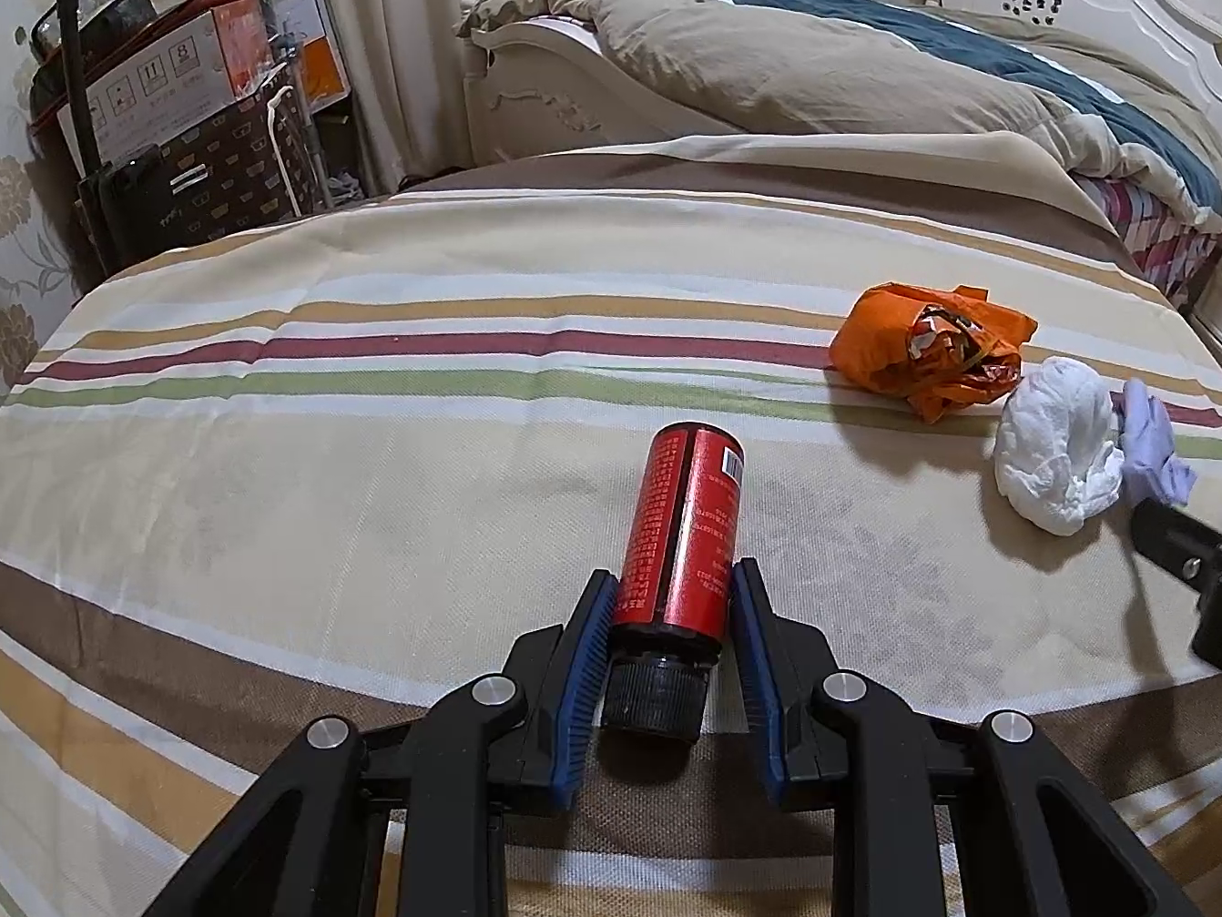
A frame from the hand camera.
(1) If someone meant to list the red cylindrical bottle at pixel column 667, row 633 and the shiny crinkled orange wrapper at pixel column 935, row 350 from right to left but mistakenly went left to right, which would they name first, the red cylindrical bottle at pixel column 667, row 633 or the shiny crinkled orange wrapper at pixel column 935, row 350?
Solution: the red cylindrical bottle
(2) Calling sorted(objects, key=lambda o: o.y) on pixel coordinates with y pointing down, which is first, the shiny crinkled orange wrapper at pixel column 935, row 350 or the red cylindrical bottle at pixel column 667, row 633?
Solution: the shiny crinkled orange wrapper
